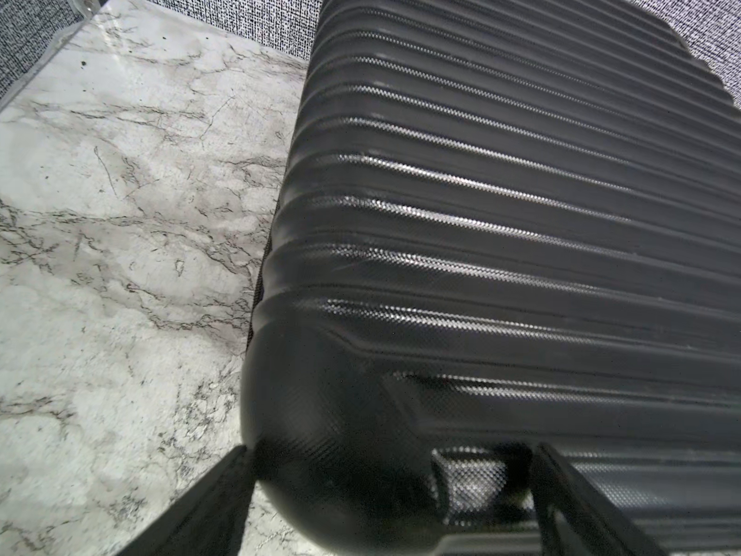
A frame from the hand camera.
> Teleop check — nudging the hand 0.1 m forward, would it still be short of the suitcase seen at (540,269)? Write 1 for yes and 0 for no.
0
> Sideways and up-down adjustment to point the claw at the suitcase?
0.066 m to the right, 0.034 m up
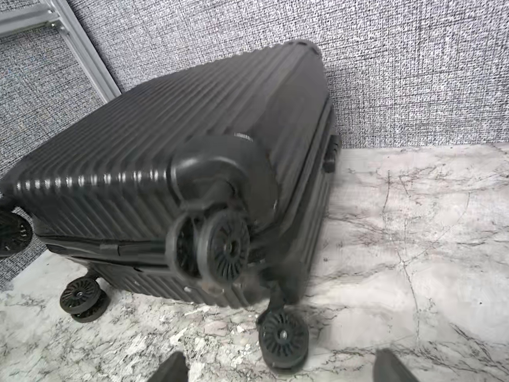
> Teleop check — nudging the hand 0.1 m forward, would it still be short of the suitcase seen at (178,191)? Write 1 for yes and 0 for no.
1
> Sideways and up-down adjustment to point the claw at the suitcase?
0.087 m to the left, 0.007 m up
